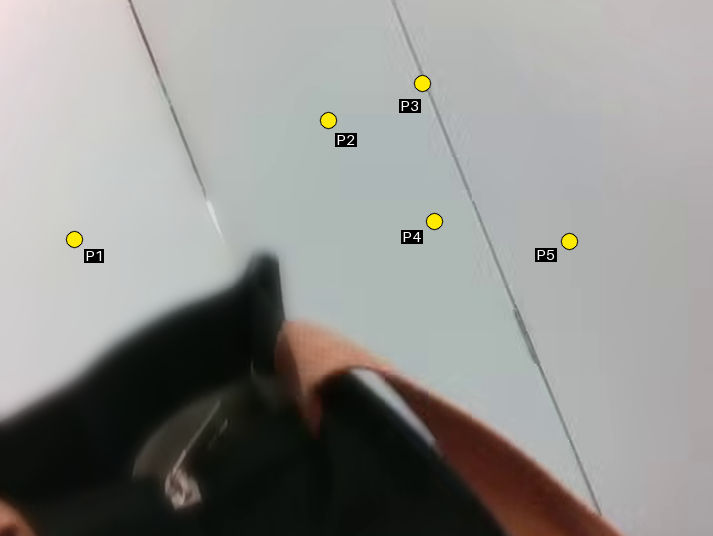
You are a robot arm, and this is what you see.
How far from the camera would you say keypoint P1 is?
That's 877 mm.
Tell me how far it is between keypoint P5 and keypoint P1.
It comes to 534 mm.
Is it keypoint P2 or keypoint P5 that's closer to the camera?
It looks like keypoint P5 is nearer.
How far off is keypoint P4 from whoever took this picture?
Estimated at 687 mm.
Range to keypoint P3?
It's roughly 660 mm from the lens.
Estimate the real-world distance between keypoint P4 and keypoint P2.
I'd say 150 mm.
